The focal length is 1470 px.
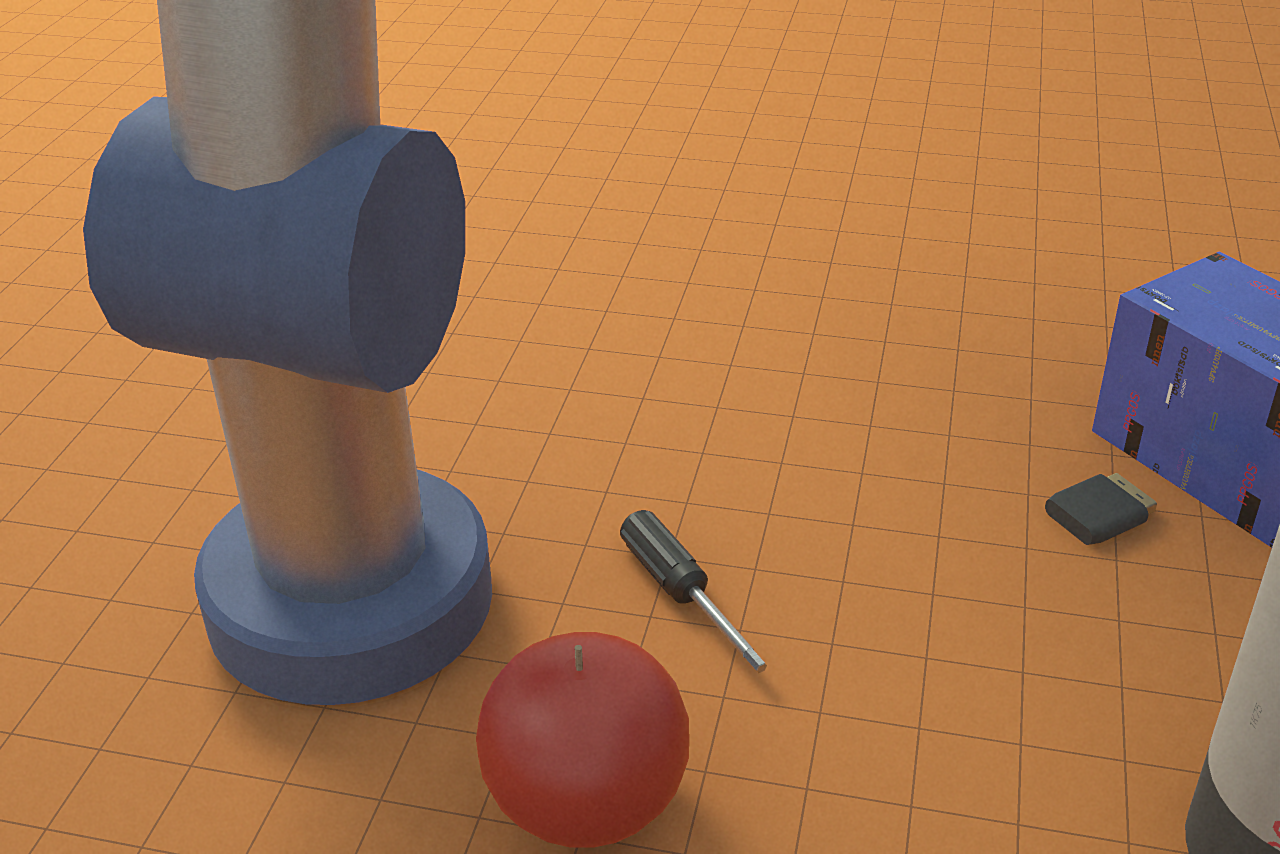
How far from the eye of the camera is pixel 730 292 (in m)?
0.837

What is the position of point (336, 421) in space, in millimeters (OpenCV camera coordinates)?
(-111, -2, 537)

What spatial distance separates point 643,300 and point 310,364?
13.93 inches

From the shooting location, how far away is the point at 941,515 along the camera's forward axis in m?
0.677

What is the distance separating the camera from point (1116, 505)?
2.180 ft

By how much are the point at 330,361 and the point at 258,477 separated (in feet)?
0.269

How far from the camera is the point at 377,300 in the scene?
494 millimetres

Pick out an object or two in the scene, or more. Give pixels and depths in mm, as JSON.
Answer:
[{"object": "plug", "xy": [1100, 508], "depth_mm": 663}]

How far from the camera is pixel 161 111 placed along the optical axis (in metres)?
0.511

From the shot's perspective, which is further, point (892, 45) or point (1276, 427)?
point (892, 45)

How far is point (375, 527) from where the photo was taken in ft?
1.879

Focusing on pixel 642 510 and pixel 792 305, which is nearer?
pixel 642 510

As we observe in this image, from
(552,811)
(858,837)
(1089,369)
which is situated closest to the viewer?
(552,811)

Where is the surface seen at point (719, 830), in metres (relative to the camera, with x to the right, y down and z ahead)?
(0.029, 0.148, 0.537)

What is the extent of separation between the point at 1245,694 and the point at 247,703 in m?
0.373

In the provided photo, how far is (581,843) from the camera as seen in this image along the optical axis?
507 mm

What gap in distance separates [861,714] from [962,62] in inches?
25.89

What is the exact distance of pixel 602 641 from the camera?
0.521 metres
